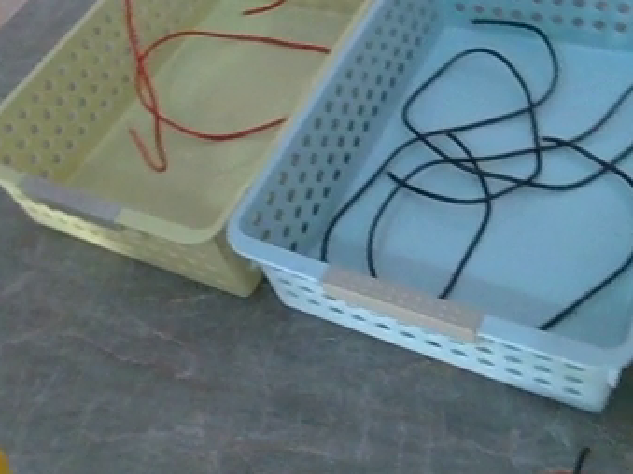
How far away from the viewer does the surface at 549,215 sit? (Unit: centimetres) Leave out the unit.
44.1
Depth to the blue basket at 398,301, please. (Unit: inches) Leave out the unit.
13.3
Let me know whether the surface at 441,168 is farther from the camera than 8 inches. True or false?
true
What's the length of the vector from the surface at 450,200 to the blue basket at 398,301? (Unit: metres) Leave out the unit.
0.132
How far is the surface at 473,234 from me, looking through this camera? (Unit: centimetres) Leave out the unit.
44.6
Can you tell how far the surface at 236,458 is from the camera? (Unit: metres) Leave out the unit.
0.400
